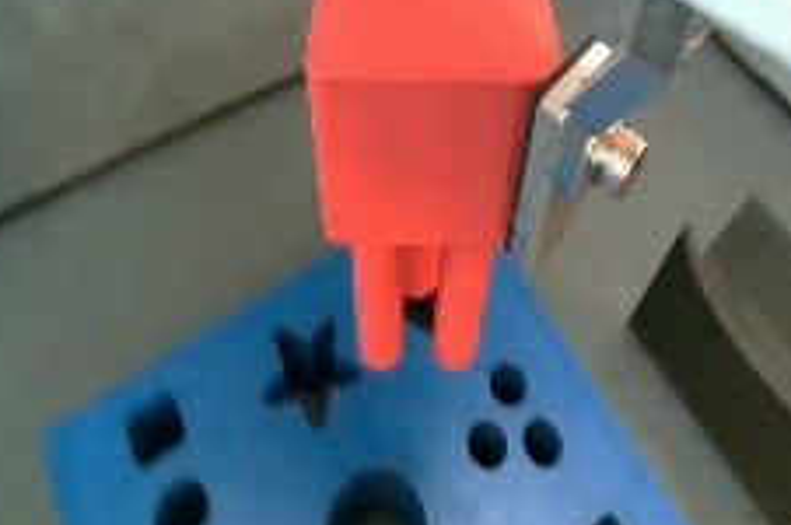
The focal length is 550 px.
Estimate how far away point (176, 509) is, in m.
0.243
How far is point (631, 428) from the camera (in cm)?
31.6
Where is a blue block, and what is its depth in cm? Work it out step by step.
Location: (218, 481)
Opposite edges: (54, 479), (652, 479)
Size in the image = 652 − 54 = 598 px
Real size ≈ 26.3 cm
Distance = focal length × real size ÷ size in the image = 550 × 26.3 ÷ 598 = 24.2 cm
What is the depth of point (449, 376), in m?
0.266
